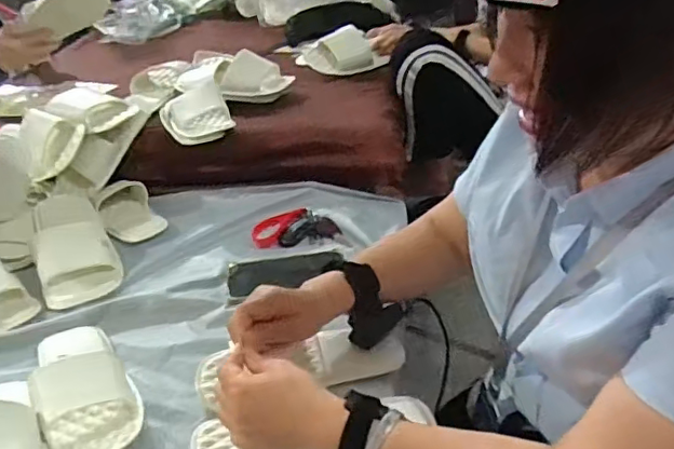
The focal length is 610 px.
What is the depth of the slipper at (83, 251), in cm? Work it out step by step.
Edge pixels: (68, 193), (68, 309)
True size across the line of sight ≈ 17.4 cm
Size in the image = 309 − 193 = 116 px
Distance = focal length × true size / size in the image = 610 × 17.4 / 116 = 91.5 cm
